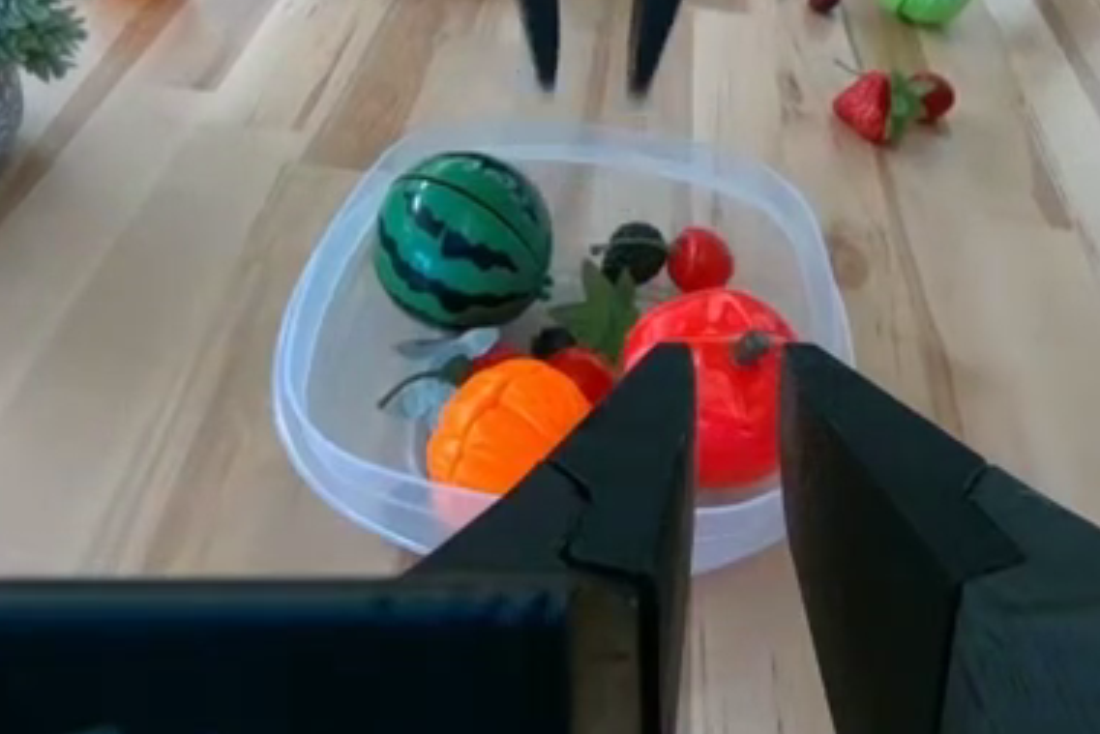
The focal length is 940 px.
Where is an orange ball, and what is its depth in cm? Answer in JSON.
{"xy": [500, 419], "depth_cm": 26.6}
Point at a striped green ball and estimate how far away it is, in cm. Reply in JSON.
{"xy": [460, 242], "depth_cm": 31.3}
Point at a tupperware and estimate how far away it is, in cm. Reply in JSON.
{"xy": [326, 352], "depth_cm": 32.2}
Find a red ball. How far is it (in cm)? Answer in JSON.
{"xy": [718, 381], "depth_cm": 27.1}
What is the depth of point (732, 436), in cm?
26.7
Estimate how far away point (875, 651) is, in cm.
7.3
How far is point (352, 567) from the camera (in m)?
0.28
